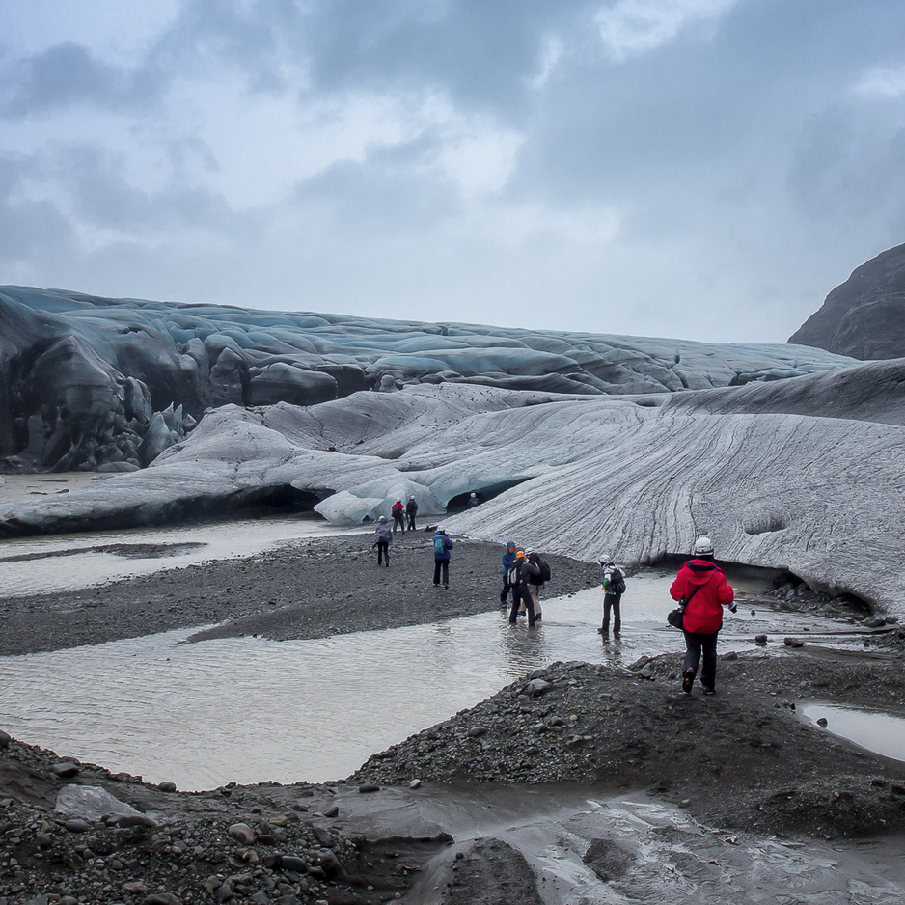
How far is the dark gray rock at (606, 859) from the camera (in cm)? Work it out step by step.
Edges: (582, 858), (638, 858)
Real span: about 29.4 cm
Apparent span = 638 - 582 = 56 px
Focal length: about 840 px
Depth = focal length * real span / apparent span = 840 * 29.4 / 56 = 441.0 cm
